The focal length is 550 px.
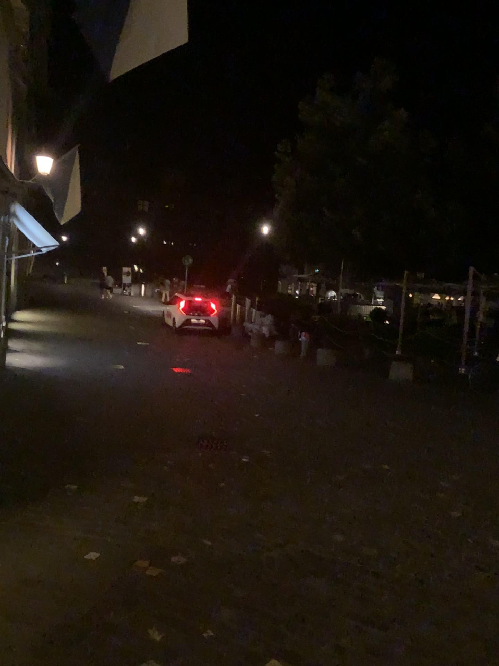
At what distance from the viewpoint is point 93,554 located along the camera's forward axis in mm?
3322

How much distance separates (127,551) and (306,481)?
6.59ft

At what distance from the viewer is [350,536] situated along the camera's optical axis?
386 cm

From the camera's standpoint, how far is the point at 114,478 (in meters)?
4.66

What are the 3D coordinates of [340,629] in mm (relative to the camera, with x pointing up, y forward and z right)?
(-1503, 2744, 455)

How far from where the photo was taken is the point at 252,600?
2926mm

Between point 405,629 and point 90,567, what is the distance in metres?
1.73

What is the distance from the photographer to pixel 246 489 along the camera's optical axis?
468cm

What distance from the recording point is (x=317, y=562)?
3430mm

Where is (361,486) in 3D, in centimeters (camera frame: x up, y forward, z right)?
(-142, 489, 100)

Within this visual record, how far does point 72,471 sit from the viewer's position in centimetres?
473

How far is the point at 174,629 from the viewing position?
262cm

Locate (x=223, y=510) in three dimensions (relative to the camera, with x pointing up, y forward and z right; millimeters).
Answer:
(-1389, 4184, -189)

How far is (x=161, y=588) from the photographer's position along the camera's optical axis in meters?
2.99
